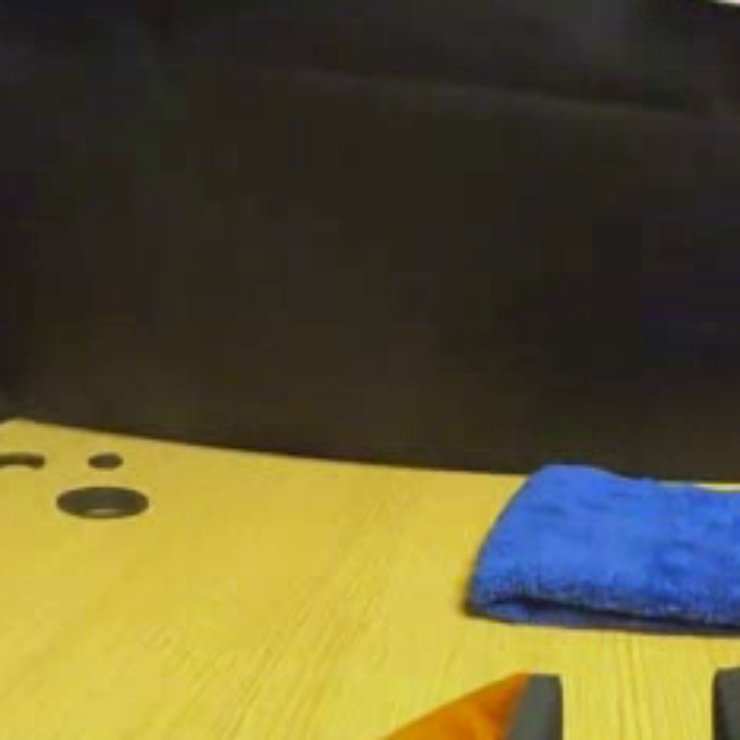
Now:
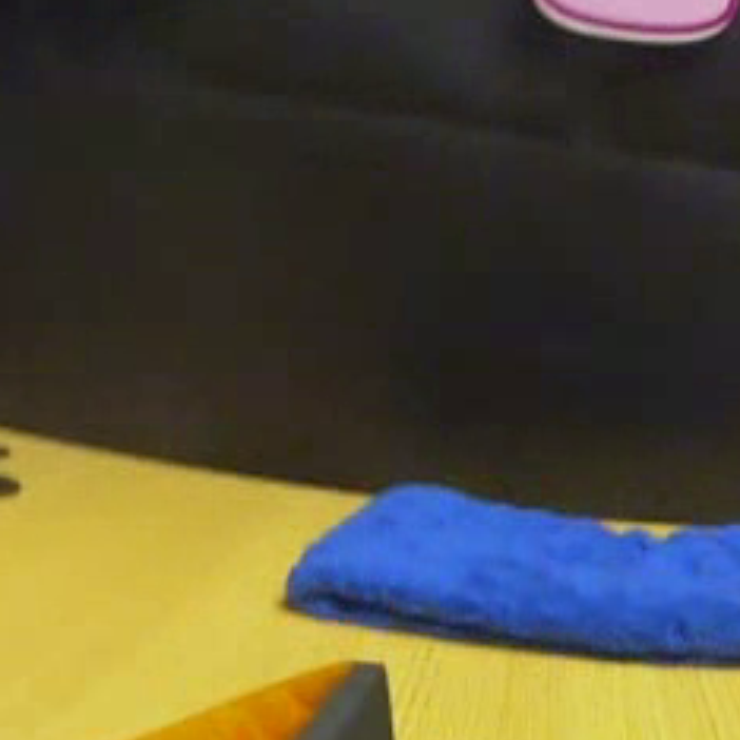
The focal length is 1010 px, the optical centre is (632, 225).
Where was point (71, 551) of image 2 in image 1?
[216, 566]
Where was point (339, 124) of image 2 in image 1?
[470, 104]
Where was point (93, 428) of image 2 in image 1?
[204, 426]
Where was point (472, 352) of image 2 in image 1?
[614, 329]
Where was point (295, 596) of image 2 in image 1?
[480, 600]
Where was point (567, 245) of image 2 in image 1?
[707, 218]
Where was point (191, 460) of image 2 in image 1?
[321, 451]
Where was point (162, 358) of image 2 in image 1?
[288, 351]
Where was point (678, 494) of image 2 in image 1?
out of view
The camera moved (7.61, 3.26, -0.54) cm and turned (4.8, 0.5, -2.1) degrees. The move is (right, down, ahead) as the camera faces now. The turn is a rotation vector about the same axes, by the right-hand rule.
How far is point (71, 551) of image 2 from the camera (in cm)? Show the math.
In image 1: (216, 566)
Lens distortion: too large to triangulate
Depth ≈ 44.3 cm
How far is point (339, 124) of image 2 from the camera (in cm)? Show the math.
In image 1: (470, 104)
Lens distortion: too large to triangulate
Depth ≈ 56.9 cm
